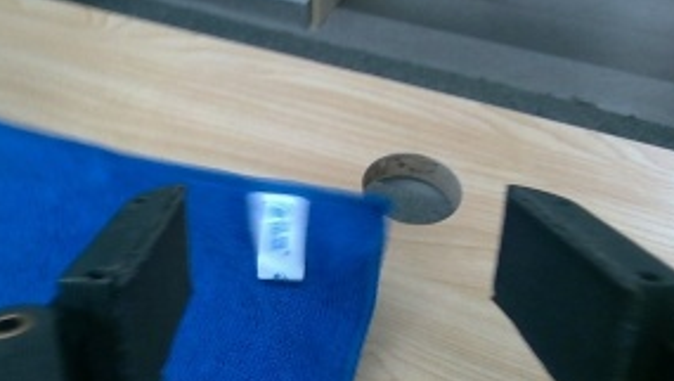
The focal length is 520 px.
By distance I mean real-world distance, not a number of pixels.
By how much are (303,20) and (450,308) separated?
139.0cm

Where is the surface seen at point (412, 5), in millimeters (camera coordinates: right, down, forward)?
(231, -570, 1601)

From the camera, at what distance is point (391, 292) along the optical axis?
0.221 m

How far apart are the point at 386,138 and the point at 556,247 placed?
0.210 m

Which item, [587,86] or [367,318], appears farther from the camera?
[587,86]

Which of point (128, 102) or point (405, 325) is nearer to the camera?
point (405, 325)

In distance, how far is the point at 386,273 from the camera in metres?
0.227

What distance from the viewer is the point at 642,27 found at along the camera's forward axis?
1555mm

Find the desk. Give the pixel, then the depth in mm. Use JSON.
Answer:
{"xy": [412, 188], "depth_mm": 269}

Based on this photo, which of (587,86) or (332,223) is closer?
(332,223)

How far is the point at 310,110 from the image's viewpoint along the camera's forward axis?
30.4cm

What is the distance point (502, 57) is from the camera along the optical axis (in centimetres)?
141.6

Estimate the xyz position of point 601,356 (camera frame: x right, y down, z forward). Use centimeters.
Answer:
(3.6, 2.3, 7.3)

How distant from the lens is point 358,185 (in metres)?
0.263

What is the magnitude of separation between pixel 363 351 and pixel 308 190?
85 millimetres

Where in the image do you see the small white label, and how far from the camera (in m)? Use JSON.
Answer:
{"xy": [280, 235], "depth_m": 0.224}

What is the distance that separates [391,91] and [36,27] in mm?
262

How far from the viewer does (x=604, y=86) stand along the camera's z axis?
1.342 m

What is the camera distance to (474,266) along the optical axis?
23.3cm
